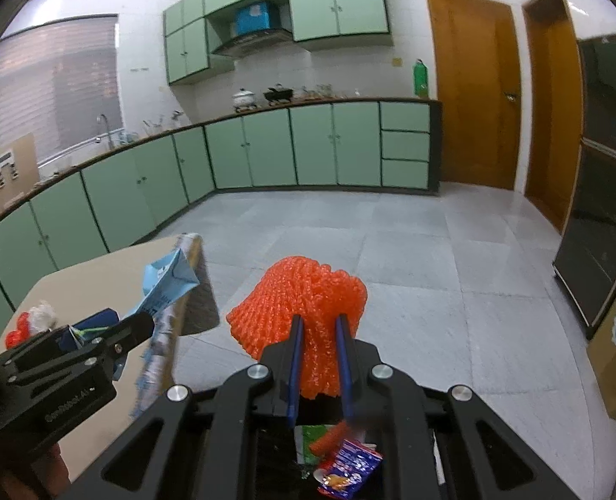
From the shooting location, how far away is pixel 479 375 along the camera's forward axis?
603mm

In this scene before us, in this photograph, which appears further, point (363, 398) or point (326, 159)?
point (326, 159)

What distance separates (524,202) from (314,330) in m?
2.48

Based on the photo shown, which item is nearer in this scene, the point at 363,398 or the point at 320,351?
the point at 363,398

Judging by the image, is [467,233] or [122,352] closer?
[122,352]

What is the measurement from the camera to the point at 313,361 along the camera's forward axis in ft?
0.35

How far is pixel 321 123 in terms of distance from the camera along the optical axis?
6.080ft

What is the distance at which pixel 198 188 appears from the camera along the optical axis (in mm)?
2276

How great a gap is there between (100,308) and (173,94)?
9.502 feet

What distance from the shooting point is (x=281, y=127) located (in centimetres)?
197.2

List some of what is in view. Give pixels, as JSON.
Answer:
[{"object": "orange foam net", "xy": [301, 304]}, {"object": "black bin", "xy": [275, 491]}]

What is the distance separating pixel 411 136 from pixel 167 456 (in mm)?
2010

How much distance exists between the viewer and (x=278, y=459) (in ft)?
1.33

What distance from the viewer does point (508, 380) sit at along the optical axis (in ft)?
1.80

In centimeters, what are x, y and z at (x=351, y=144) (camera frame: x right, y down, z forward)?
(32.9, -81.4, 186.1)

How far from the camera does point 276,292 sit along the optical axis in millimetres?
137

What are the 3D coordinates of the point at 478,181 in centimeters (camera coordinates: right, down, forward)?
(162.8, -67.7, 206.4)

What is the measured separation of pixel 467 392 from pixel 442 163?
8.335 ft
